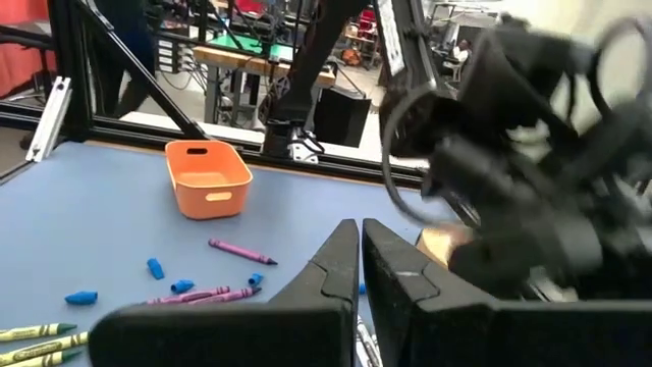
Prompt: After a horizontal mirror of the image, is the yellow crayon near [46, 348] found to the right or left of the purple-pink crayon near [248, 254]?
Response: Right

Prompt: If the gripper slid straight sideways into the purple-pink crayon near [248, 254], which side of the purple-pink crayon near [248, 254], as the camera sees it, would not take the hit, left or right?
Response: Left

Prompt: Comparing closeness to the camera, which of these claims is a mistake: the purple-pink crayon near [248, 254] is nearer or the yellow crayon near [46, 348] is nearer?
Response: The purple-pink crayon is nearer

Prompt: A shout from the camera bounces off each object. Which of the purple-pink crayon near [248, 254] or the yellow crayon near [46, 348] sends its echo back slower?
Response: The purple-pink crayon

